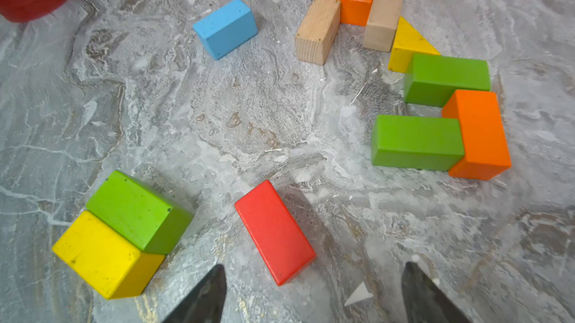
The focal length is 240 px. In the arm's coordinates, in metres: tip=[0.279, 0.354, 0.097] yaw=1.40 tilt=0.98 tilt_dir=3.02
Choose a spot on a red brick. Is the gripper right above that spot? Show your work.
Red brick: pixel (275, 233)
Going straight down, the gripper lands at: (324, 281)
Offset right in the image ≈ -0.031 m
Offset up in the image ≈ 0.024 m
Image right, in the arm's axes = (cos(yaw), sin(yaw)) = (cos(1.40), sin(1.40)) = (0.170, 0.985)
Image up, in the arm's axes = (-sin(yaw), cos(yaw)) = (-0.985, 0.170)
Move = offset right × image right + offset up × image up = -0.031 × (0.170, 0.985) + 0.024 × (-0.985, 0.170) = (-0.029, -0.026) m
Target = tip + move = (0.279, 0.354) + (-0.029, -0.026) = (0.250, 0.328) m
Length of the move = √((-0.029)² + (-0.026)²) = 0.039 m
Lined up (within 0.02 m)? 0.039 ≥ 0.02, so no
